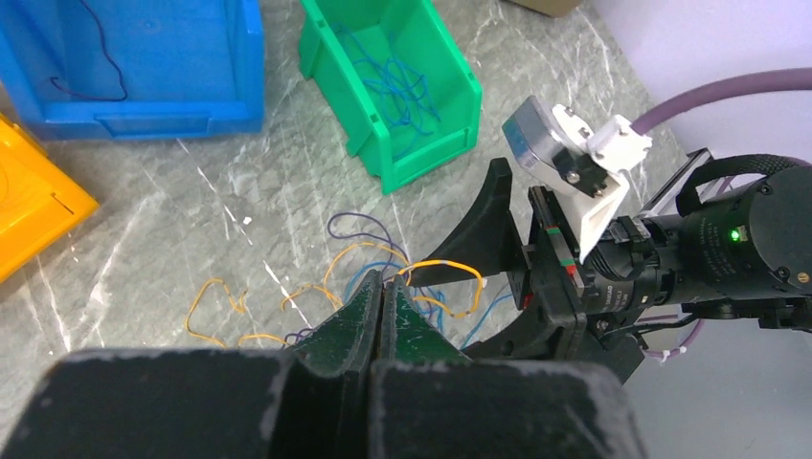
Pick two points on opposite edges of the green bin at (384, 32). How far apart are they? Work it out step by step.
Real size ≈ 12.9 cm
Edges: (331, 106), (450, 36)
Apparent size = √((450 − 331)² + (106 − 36)²) = 138 px
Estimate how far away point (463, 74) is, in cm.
38.5
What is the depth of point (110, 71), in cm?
33.7
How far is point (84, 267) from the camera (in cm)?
30.8
